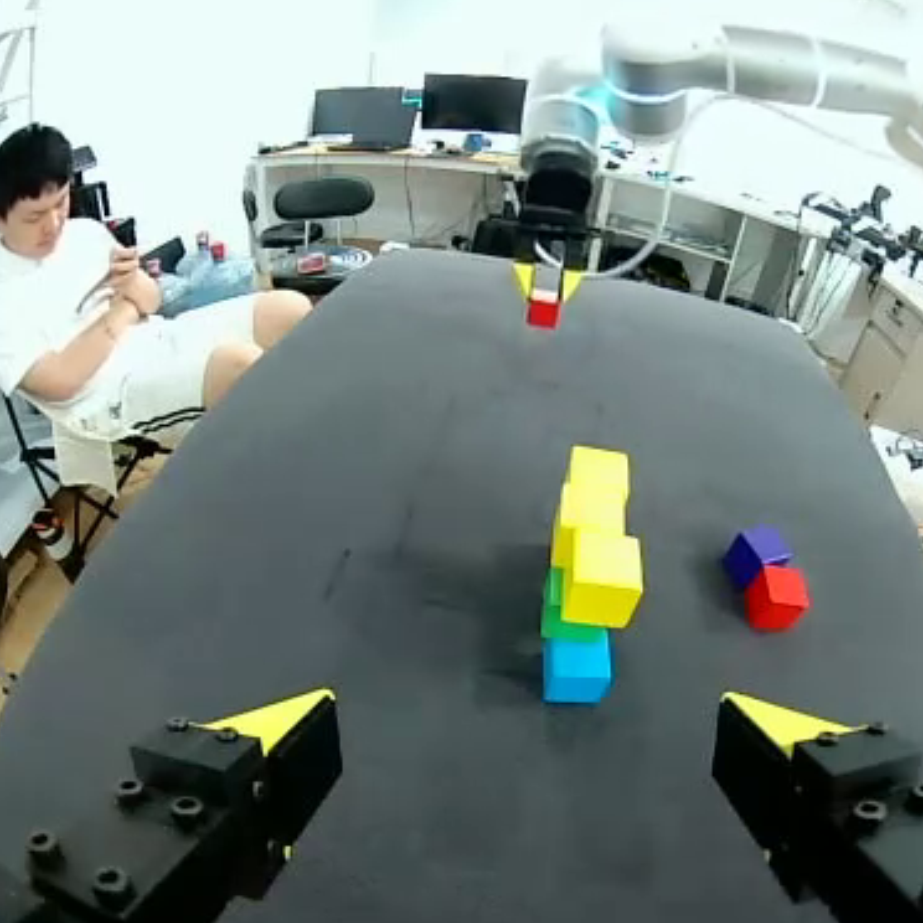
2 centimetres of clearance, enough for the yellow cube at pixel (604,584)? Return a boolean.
false
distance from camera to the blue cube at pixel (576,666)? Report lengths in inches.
~9.9 inches
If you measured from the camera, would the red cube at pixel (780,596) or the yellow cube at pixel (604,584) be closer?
the yellow cube
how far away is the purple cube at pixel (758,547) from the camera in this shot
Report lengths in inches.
~13.0 inches
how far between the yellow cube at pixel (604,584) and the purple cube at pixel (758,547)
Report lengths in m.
~0.168 metres
